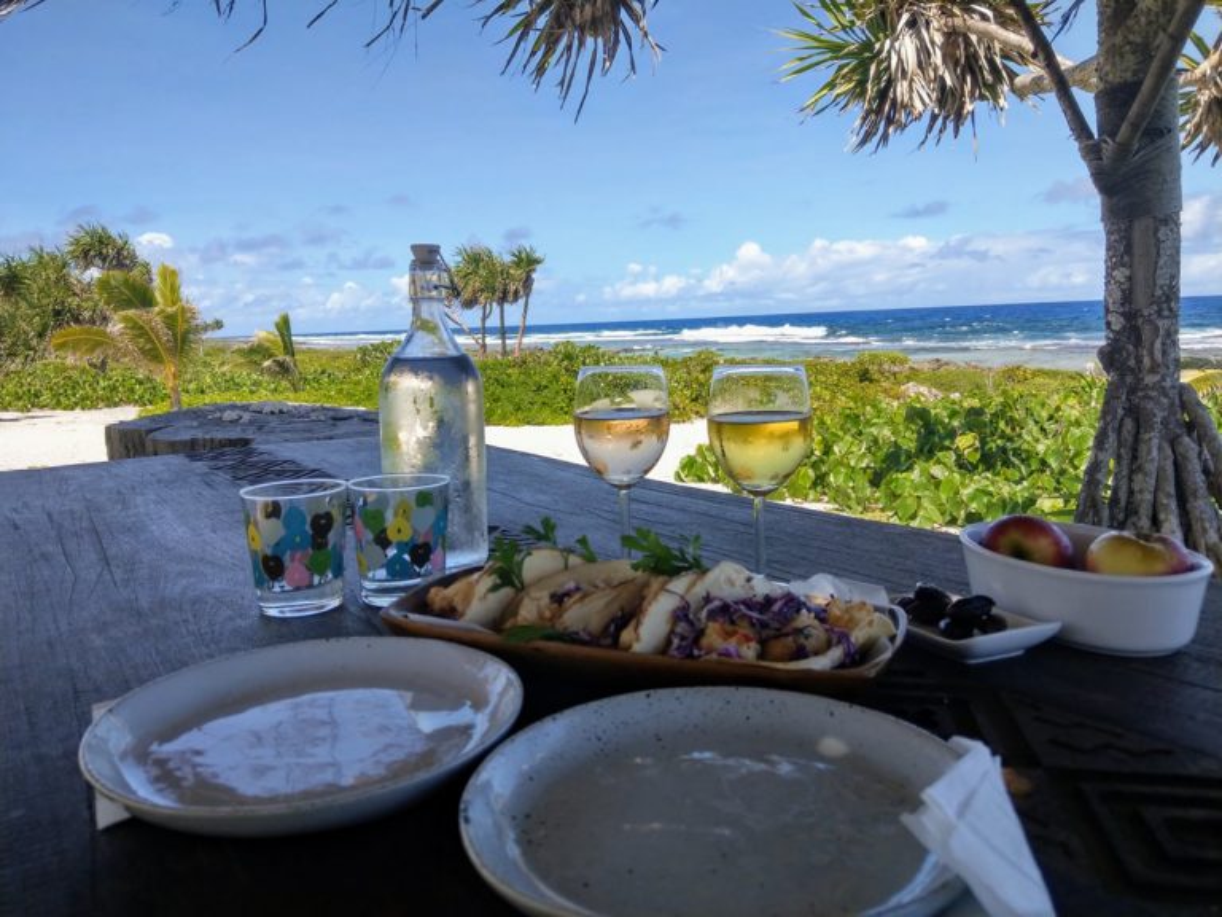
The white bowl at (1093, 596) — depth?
From the viewpoint of this photo, the white bowl at (1093, 596) is 85.4 centimeters away.

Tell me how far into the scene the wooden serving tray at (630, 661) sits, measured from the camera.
The wooden serving tray at (630, 661) appears at a camera distance of 76.6 centimeters.

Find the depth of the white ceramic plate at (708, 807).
The white ceramic plate at (708, 807) has a depth from the camera of 62.9 centimeters.

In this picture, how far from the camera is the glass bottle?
Relative to the camera, the glass bottle sits at a depth of 113.9 centimeters.

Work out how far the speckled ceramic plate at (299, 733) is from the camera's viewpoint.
From where the picture was taken, the speckled ceramic plate at (299, 733) is about 72.9 centimeters away.

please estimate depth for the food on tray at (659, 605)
Along the camera's viewing axis, the food on tray at (659, 605) is 78.7 centimeters out.

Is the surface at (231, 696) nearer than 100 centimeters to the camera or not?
yes

